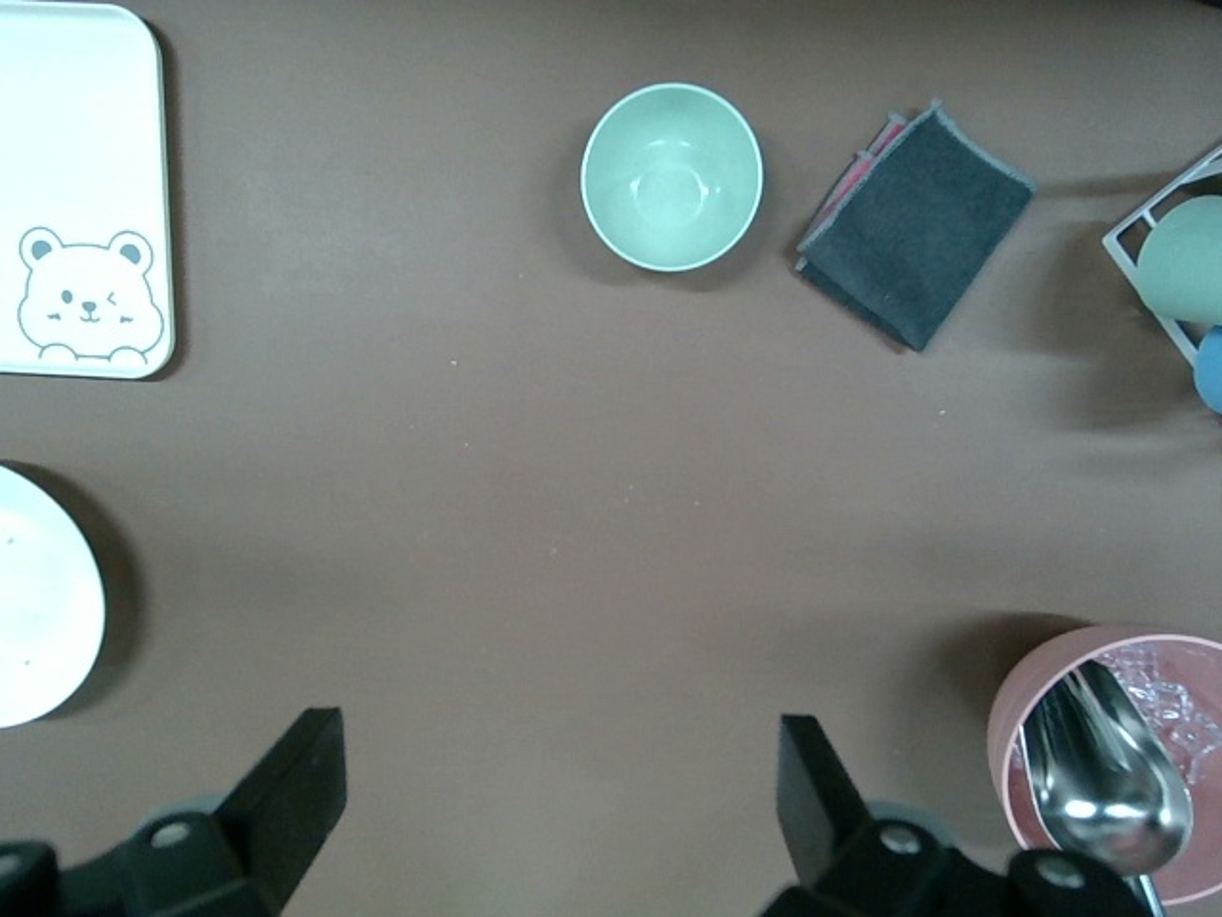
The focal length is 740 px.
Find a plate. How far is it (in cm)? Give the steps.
Pixel: (52, 602)
Edge pixels: (52, 499), (52, 709)
Apparent size = 709 − 499 = 210 px
Real size ≈ 17.3 cm
Distance = focal length × real size / apparent size = 740 × 17.3 / 210 = 61.0 cm
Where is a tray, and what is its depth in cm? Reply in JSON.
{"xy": [86, 285], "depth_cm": 56.6}
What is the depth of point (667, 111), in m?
0.503
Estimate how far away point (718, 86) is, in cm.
52.8
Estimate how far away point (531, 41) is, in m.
0.529
